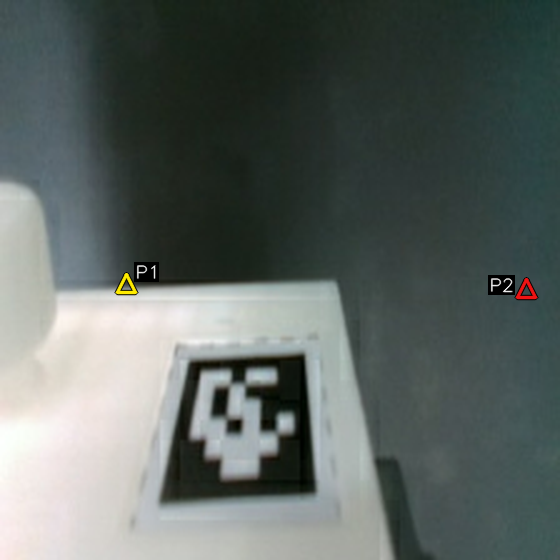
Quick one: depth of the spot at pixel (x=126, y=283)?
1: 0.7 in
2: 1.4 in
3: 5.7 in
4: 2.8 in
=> 3: 5.7 in
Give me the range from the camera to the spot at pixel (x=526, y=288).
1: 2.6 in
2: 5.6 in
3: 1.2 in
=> 2: 5.6 in
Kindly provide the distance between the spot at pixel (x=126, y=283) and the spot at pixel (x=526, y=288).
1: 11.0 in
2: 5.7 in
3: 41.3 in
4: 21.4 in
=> 2: 5.7 in
